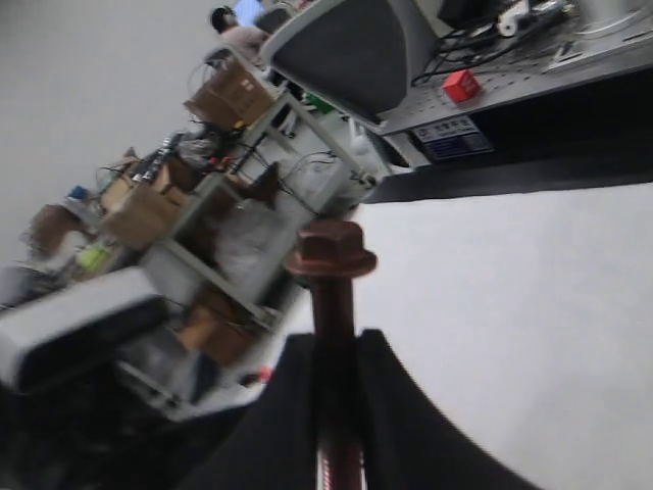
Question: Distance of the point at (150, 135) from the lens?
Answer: 2854 millimeters.

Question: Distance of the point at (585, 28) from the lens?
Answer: 485 millimeters.

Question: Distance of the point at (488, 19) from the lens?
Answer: 596 millimeters.

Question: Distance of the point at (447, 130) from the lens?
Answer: 610 millimeters.

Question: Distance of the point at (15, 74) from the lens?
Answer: 2723 millimeters.

